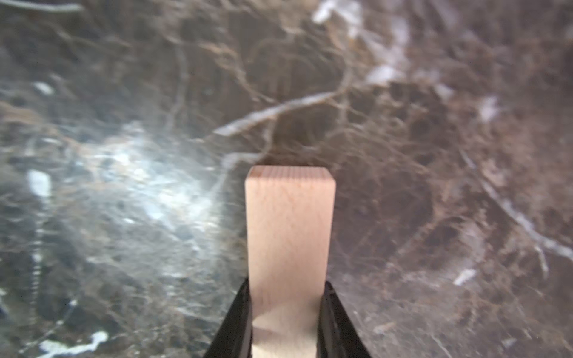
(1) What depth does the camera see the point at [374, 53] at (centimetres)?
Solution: 6.6 centimetres or so.
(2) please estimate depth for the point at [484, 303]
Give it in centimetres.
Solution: About 10.9 centimetres from the camera.
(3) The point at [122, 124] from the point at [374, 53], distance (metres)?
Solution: The distance is about 0.088 metres.
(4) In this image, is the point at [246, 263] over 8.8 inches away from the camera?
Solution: No.
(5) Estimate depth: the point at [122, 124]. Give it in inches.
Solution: The point at [122, 124] sits about 2.7 inches away.
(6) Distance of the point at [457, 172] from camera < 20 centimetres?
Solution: Yes.
